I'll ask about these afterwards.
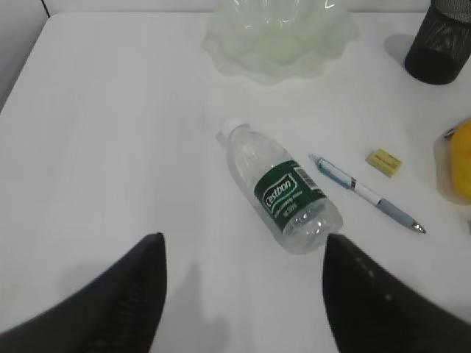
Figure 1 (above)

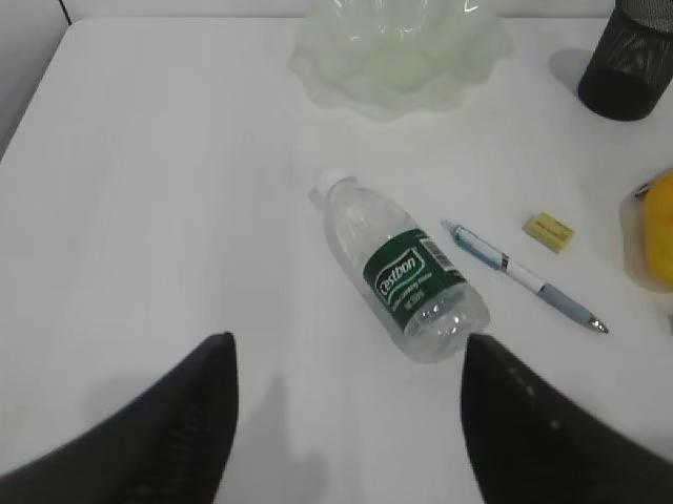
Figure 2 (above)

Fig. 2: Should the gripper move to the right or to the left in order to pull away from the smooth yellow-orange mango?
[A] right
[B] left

[B]

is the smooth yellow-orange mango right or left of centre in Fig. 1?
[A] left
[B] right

[B]

